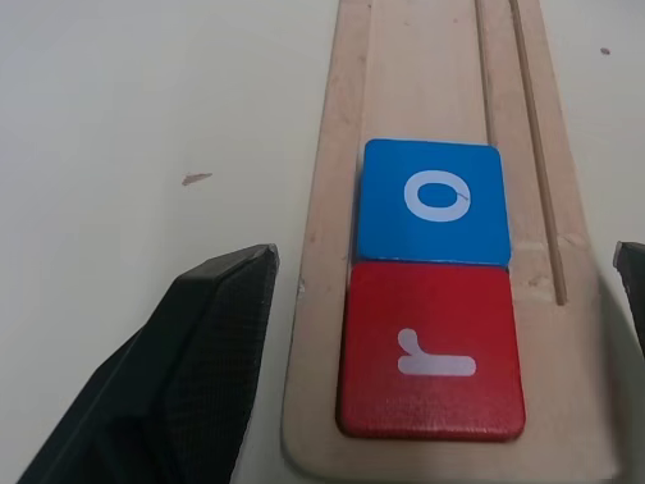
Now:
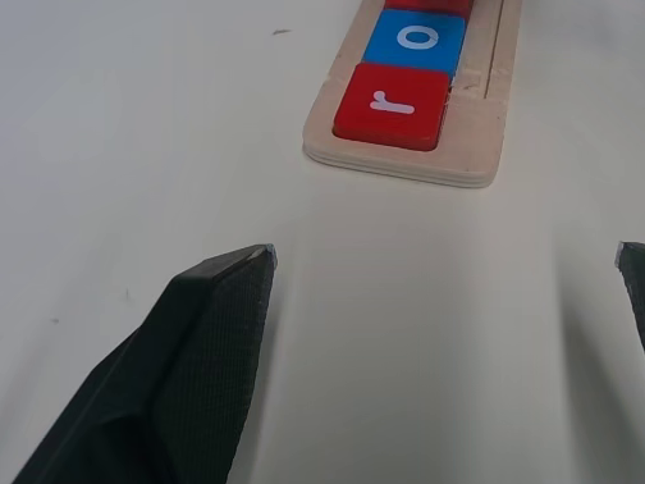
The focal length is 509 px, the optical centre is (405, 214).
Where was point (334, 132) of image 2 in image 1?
[340, 426]
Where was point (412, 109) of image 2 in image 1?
[472, 365]
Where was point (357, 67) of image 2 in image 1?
[352, 271]
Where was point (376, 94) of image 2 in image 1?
[403, 336]
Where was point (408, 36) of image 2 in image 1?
[422, 194]
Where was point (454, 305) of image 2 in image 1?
out of view
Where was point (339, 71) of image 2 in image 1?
[317, 273]
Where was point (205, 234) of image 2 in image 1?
out of view
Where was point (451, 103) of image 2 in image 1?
[518, 321]
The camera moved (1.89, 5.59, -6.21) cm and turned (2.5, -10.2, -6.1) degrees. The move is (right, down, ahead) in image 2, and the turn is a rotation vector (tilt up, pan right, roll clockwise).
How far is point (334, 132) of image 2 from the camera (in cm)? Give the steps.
Match in image 1: (340, 426)
Lens distortion: small
Without the rotation = (340, 426) rotated by (-2.5, 10.2, 6.1) degrees = (407, 447)
Parallax in y = 447 - 132 = 315 px
Pixels from centre = 447 - 214 = 233 px
Depth = (focal length * move down - pixels from centre * move ahead) / parallax = (509 * 5.59 - 233 * (-6.21)) / 315 = (2845.31 - (-1446.93)) / 315 = 4292.24 / 315 = 13.6 cm
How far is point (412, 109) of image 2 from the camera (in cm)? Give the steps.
Match in image 1: (472, 365)
Lens distortion: small
Without the rotation = (472, 365) rotated by (-2.5, 10.2, 6.1) degrees = (550, 407)
Parallax in y = 407 - 109 = 298 px
Pixels from centre = 407 - 214 = 193 px
Depth = (focal length * move down - pixels from centre * move ahead) / parallax = (509 * 5.59 - 193 * (-6.21)) / 298 = (2845.31 - (-1198.53)) / 298 = 4043.84 / 298 = 13.6 cm
